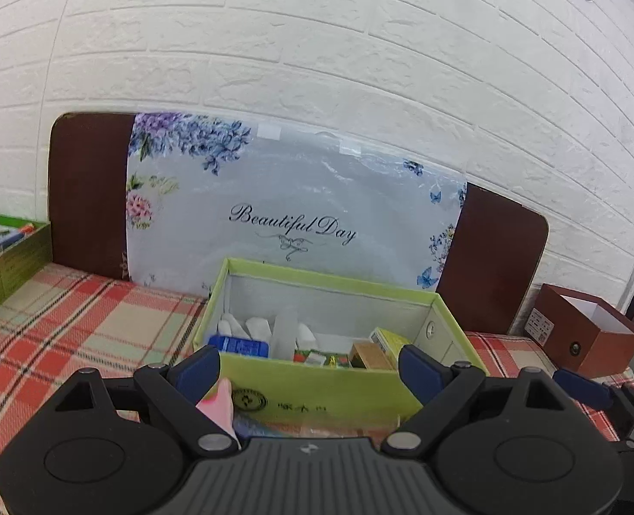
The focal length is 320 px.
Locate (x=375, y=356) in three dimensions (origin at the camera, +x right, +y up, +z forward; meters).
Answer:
(0.064, -0.107, 0.332)

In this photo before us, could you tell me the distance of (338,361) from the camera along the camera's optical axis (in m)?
0.336

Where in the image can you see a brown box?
(589, 337)

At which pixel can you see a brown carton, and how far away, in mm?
(371,356), 331 mm

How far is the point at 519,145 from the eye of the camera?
1.426 ft

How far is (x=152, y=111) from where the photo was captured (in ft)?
1.221

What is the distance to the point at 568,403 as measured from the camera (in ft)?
0.202

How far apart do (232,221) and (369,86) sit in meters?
0.265

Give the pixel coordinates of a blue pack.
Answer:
(240, 346)

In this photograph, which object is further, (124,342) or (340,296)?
(340,296)

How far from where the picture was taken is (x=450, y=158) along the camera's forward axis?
1.436ft

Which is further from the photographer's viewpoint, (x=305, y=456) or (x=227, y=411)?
(x=227, y=411)

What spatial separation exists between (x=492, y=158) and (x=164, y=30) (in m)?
0.530

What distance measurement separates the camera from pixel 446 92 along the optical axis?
0.399m

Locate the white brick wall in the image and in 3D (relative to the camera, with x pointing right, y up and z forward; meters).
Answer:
(313, 65), at (-0.003, 0.258, 0.375)

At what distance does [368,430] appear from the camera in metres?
0.281

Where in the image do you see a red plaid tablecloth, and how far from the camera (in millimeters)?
(76, 324), 310 millimeters

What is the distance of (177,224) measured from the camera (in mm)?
413

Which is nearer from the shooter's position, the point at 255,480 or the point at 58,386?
the point at 255,480

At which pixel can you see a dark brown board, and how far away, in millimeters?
(91, 194), 386 millimeters

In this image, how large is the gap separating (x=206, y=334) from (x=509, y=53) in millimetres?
585

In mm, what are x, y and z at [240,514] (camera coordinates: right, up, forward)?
(-12, -41, 38)

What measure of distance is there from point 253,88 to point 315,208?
0.609 feet
